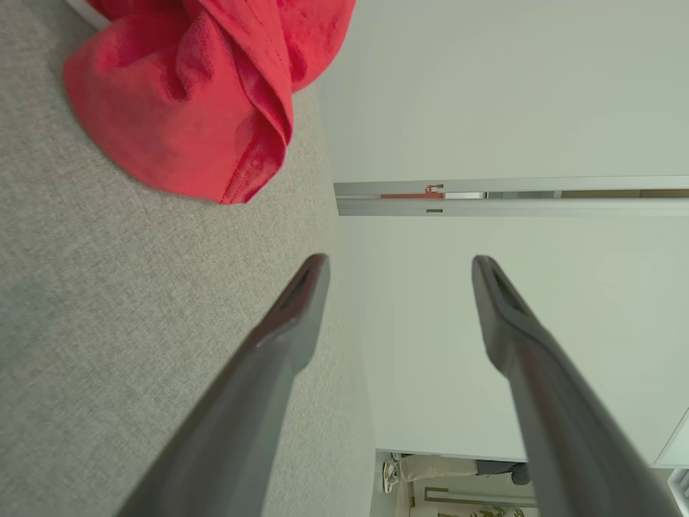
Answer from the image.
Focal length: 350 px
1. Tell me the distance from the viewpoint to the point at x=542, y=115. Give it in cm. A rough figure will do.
~59 centimeters
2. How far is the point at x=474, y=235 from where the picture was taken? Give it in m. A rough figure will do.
~0.74 meters
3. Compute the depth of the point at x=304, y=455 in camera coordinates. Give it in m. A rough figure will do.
~0.32 meters
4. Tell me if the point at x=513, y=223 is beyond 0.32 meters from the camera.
Yep
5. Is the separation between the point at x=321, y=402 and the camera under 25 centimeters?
Nope
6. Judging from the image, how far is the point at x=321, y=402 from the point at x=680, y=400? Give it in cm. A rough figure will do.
~107 centimeters
